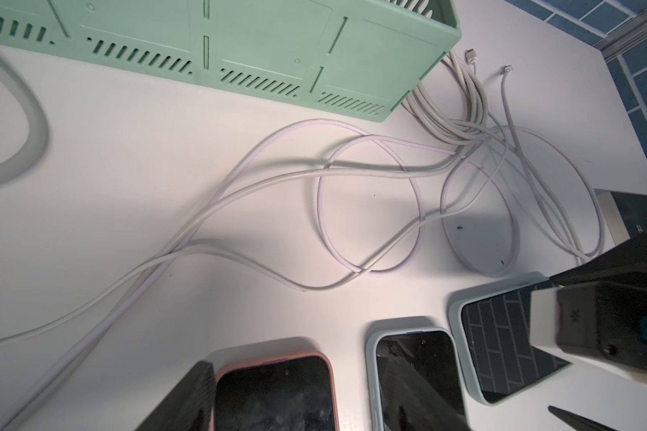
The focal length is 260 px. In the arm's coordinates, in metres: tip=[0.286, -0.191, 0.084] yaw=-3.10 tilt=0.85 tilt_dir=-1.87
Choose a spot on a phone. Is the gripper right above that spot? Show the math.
Phone: at (416, 396)
Going straight down, the gripper lands at: (259, 340)
Gap right in the picture ≈ 0.021 m
Gap up in the picture ≈ -0.004 m
Picture right, in the arm's axes = (cos(yaw), sin(yaw)) = (cos(-3.10), sin(-3.10)) = (-0.999, -0.042)
Picture up, in the arm's axes = (-sin(yaw), cos(yaw)) = (0.042, -0.999)
Move = gap right · picture right + gap up · picture up = 0.021 · (-0.999, -0.042) + (-0.004) · (0.042, -0.999) = (-0.021, 0.003) m
Goal = tip + move = (0.286, -0.191) + (-0.021, 0.003) = (0.265, -0.188) m
Distance to move = √((-0.021)² + 0.003²) = 0.021 m
Lined up (within 0.02 m)? 0.021 ≥ 0.02, so no
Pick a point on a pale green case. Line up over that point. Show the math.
Pale green case: at (297, 39)
Going straight down, the gripper lands at: (259, 340)
Gap right in the picture ≈ 0.004 m
Gap up in the picture ≈ 0.172 m
Picture right, in the arm's axes = (cos(yaw), sin(yaw)) = (cos(-3.10), sin(-3.10)) = (-0.999, -0.042)
Picture up, in the arm's axes = (-sin(yaw), cos(yaw)) = (0.042, -0.999)
Move = gap right · picture right + gap up · picture up = 0.004 · (-0.999, -0.042) + 0.172 · (0.042, -0.999) = (0.003, -0.172) m
Goal = tip + move = (0.286, -0.191) + (0.003, -0.172) = (0.289, -0.363) m
Distance to move = √(0.003² + (-0.172)²) = 0.172 m
Lined up already (within 0.02 m)? 0.172 ≥ 0.02, so no
